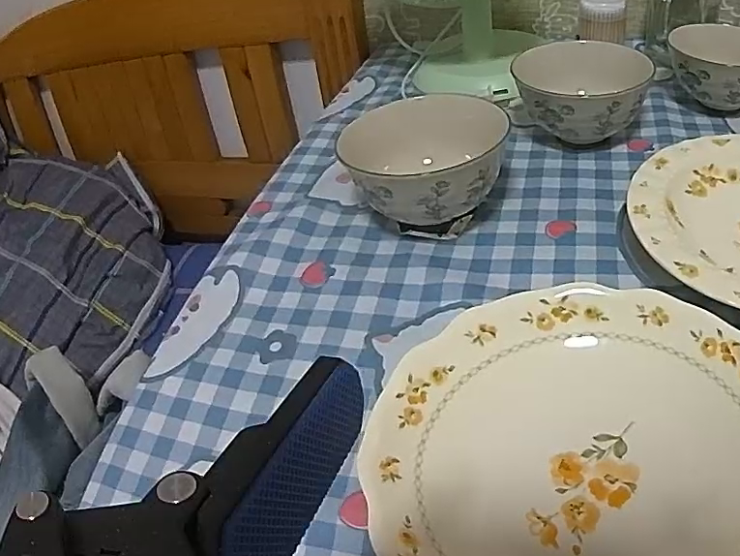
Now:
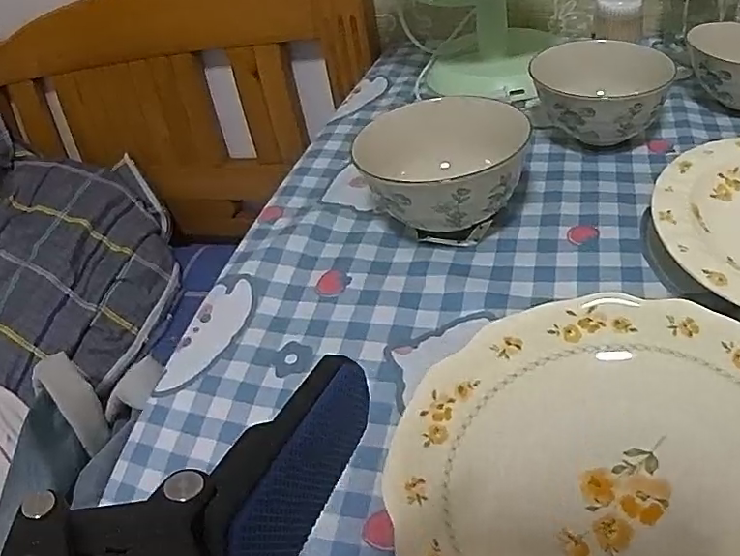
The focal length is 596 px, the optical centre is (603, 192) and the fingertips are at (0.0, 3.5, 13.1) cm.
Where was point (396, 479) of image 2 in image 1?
[371, 460]
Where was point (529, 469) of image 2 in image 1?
[500, 451]
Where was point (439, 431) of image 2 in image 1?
[414, 413]
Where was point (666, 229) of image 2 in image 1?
[639, 222]
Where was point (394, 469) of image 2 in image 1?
[369, 450]
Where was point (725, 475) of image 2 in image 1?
[692, 459]
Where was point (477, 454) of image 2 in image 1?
[450, 436]
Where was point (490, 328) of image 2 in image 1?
[466, 316]
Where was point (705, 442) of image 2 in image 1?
[673, 428]
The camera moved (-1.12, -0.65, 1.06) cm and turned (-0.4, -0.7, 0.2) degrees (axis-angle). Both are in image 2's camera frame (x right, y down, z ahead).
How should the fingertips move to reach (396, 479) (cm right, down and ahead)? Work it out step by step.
In image 1: (371, 460)
Lens distortion: too large to triangulate
Depth by eye ≈ 23.0 cm
Right of the camera ≈ -9.2 cm
Down from the camera ≈ 12.7 cm
Offset = (right, down, depth) - fingertips = (-9.2, 12.7, 23.0) - (0.0, 3.5, 13.1) = (-9.2, 9.2, 9.9) cm
Between the fingers? no
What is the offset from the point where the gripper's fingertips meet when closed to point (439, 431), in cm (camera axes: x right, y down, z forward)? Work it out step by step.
In image 1: (414, 413)
Lens distortion: significant, but it mostly cancels in the depth
With the camera's turn undone = (414, 413) rotated by (0.4, 0.7, -0.2) degrees = (423, 408)
Parallax in y = 408 - 431 = -23 px
Pixels from centre = 408 - 192 = 216 px
Depth = (focal length × move down - pixels from centre × move ahead) / parallax = (596 × (-0.65) - 216 × 1.06) / (-23) = (-387.4 - 228.96) / (-23) = -616.36 / (-23) = 26.8 cm
Right of the camera ≈ -8.0 cm
Down from the camera ≈ 11.7 cm
Offset = (right, down, depth) - fingertips = (-8.0, 11.7, 26.8) - (0.0, 3.5, 13.1) = (-8.0, 8.2, 13.7) cm
Between the fingers? no
